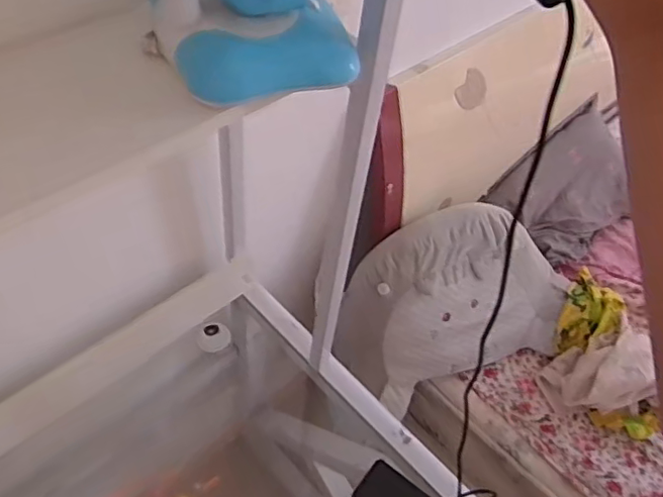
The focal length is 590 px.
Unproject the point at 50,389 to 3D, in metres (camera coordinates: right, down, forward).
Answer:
(-0.552, 0.277, 1.168)

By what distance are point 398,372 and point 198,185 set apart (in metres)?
0.603

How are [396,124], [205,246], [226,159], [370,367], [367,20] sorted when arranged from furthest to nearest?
1. [370,367]
2. [396,124]
3. [205,246]
4. [226,159]
5. [367,20]

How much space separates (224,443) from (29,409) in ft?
1.500

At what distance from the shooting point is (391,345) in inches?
47.44

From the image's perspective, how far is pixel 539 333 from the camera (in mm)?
1282

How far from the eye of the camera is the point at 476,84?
4.012ft

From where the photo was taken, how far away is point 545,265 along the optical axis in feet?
4.302

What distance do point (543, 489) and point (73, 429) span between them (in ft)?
3.080

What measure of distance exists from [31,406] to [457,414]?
2.819ft

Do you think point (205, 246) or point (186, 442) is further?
point (186, 442)

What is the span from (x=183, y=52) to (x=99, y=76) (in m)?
0.165

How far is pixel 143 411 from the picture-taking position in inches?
50.65

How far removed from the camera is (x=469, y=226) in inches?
47.45

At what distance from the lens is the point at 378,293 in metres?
1.173

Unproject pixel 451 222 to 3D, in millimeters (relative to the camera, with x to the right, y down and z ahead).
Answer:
(239, -51, 1184)

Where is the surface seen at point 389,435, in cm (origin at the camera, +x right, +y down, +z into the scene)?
(9.0, 28.9, 91.5)

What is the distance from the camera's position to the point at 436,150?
138.0cm

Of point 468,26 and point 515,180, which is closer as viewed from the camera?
point 468,26

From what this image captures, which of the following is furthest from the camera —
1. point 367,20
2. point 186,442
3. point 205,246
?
point 186,442

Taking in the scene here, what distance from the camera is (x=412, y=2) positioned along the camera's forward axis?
104.2 cm

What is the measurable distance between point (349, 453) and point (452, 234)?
47.6 centimetres

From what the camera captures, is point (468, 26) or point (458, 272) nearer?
point (468, 26)
